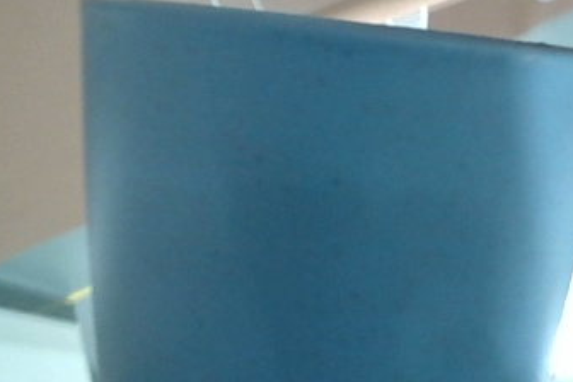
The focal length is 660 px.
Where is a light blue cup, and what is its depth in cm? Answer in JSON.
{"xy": [331, 287], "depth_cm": 8.2}
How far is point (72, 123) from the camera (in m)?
0.530
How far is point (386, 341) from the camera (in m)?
0.085
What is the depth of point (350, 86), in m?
0.074
